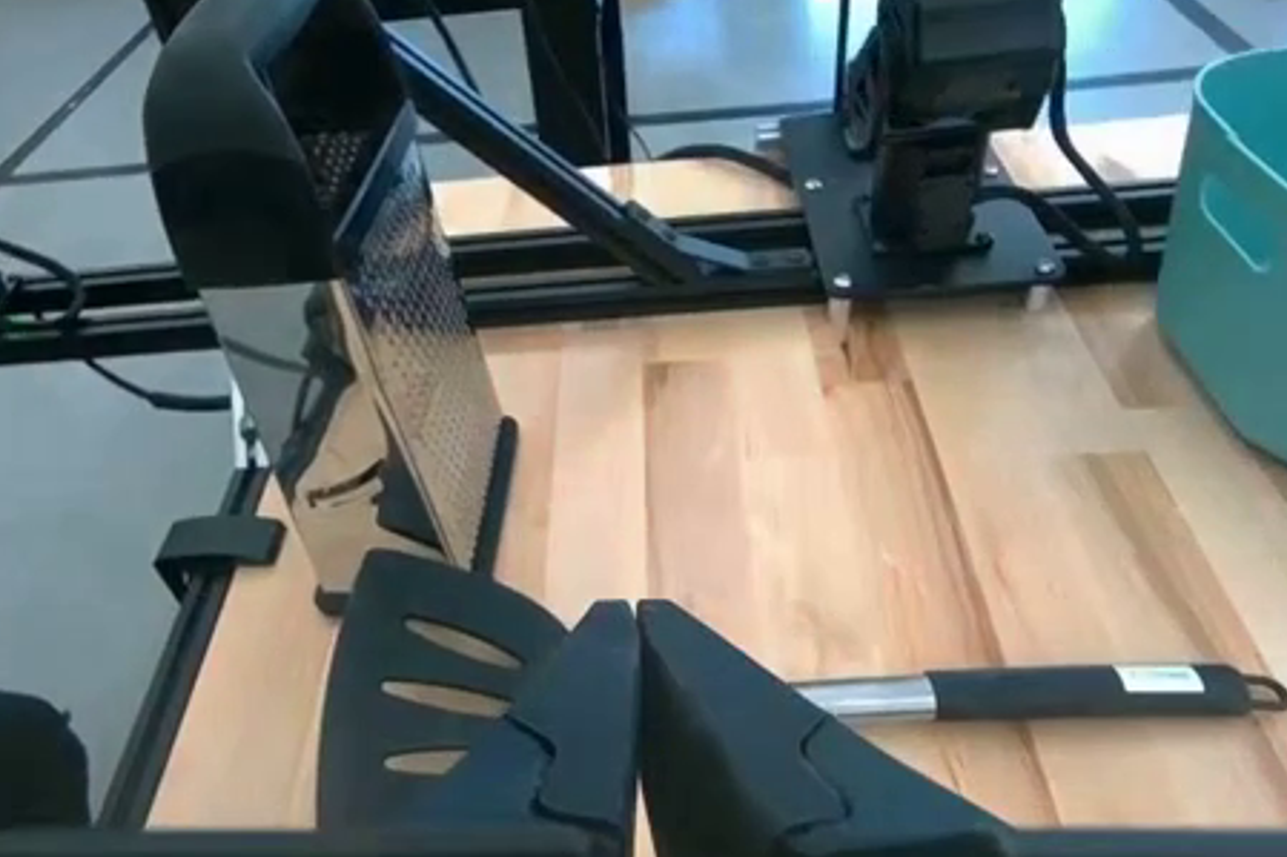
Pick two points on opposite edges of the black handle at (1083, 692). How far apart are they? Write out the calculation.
Actual size ≈ 12.6 cm
Opposite edges: (935, 692), (1285, 692)
Size in pixels = 1285 - 935 = 350 px
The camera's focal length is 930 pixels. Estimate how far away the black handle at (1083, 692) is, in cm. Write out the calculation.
Depth = focal length · actual size / size in pixels = 930 · 12.6 / 350 = 33.5 cm
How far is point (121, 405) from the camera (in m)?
1.914
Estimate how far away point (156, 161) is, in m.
0.267
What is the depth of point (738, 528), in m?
0.424
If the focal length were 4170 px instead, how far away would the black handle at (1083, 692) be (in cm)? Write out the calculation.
Depth = focal length · actual size / size in pixels = 4170 · 12.6 / 350 = 150.1 cm
